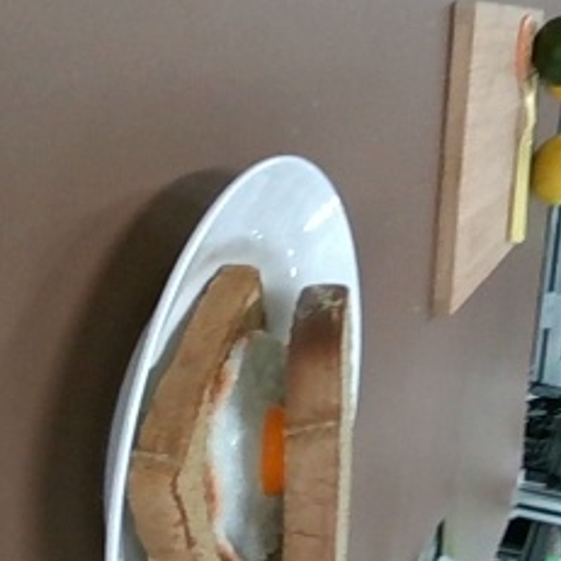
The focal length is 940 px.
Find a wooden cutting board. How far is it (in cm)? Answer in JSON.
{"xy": [482, 168], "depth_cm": 78.8}
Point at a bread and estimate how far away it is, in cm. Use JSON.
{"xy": [319, 377], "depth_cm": 31.1}
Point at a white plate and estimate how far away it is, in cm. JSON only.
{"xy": [278, 219], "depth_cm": 36.7}
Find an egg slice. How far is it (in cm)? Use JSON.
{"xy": [251, 382], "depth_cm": 34.6}
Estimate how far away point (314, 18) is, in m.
0.44
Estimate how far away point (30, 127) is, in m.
0.26
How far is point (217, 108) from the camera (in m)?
0.36
